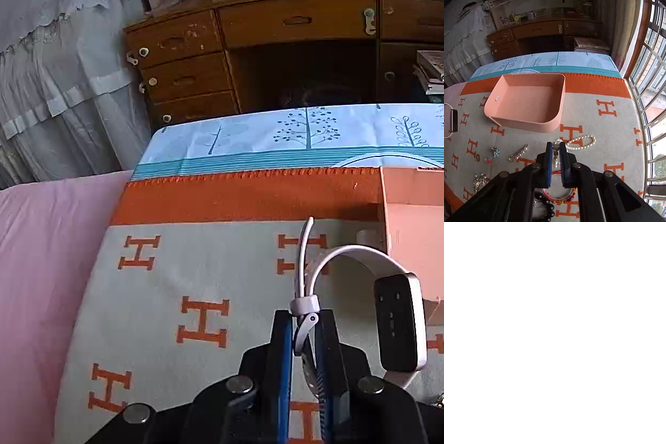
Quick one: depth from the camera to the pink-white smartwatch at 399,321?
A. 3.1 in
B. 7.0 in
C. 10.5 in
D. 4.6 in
D. 4.6 in
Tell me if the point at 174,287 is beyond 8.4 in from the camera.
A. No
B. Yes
B. Yes
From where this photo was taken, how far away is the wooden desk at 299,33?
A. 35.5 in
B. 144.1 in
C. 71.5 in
A. 35.5 in
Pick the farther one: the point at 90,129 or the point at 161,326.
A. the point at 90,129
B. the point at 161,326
A. the point at 90,129
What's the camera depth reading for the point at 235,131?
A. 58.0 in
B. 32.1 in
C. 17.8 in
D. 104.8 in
C. 17.8 in
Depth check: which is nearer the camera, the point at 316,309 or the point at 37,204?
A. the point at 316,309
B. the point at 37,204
A. the point at 316,309
